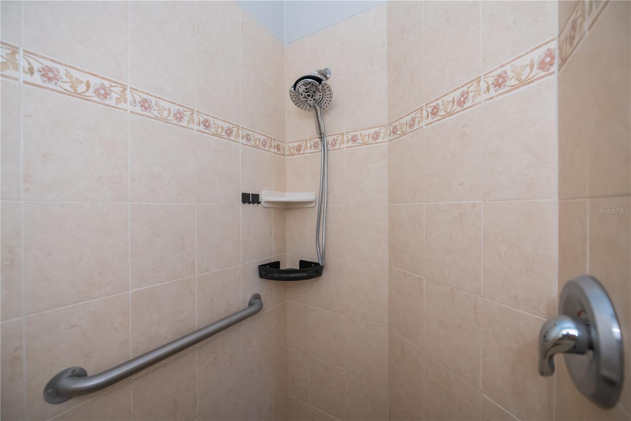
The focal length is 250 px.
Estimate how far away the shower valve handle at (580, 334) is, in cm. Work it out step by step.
Edges: (591, 276), (591, 402)
Real span ~ 19.2 cm
Apparent span = 402 - 276 = 126 px
Depth = focal length * real span / apparent span = 250 * 19.2 / 126 = 38.1 cm
